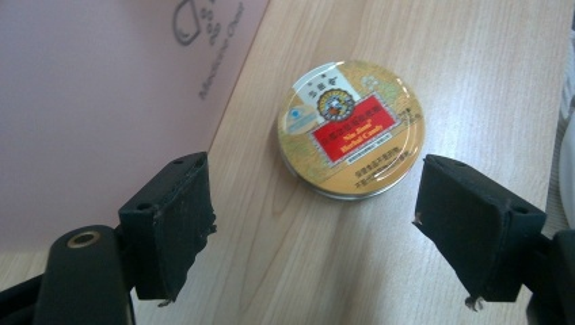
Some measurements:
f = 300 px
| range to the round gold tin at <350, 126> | 143 mm |
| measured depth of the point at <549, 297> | 61 mm |
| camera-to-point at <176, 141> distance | 134 mm |
